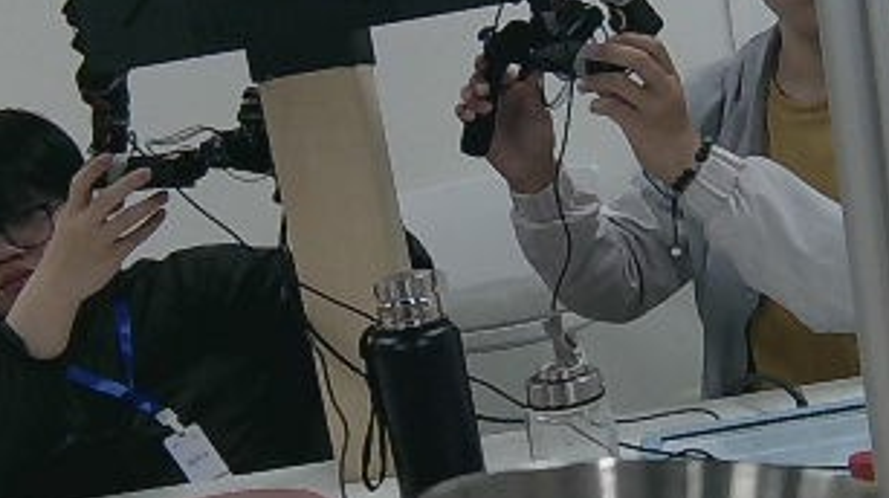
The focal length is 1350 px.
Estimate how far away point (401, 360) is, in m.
1.020
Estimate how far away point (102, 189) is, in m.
1.368
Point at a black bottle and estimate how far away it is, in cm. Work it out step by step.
Position in the image: (415, 345)
Opposite edges: (382, 422), (470, 404)
Size in pixels = √((470 − 382)² + (422 − 404)²) = 90 px
True size ≈ 6.9 cm
Depth = focal length × true size / size in pixels = 1350 × 6.9 / 90 = 103.5 cm
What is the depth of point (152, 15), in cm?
124.5
